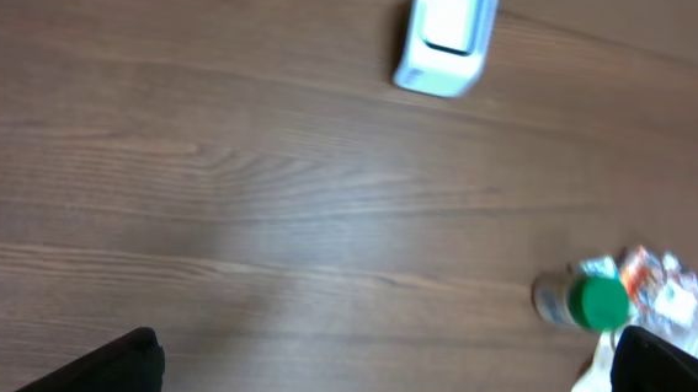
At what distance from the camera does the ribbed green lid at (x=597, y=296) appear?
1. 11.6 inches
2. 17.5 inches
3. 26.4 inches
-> 2.
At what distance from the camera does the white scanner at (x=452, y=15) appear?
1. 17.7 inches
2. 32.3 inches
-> 1.
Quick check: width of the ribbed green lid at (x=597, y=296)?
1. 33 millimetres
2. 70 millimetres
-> 2.
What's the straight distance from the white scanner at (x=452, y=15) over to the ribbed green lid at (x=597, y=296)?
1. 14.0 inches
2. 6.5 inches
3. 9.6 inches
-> 1.
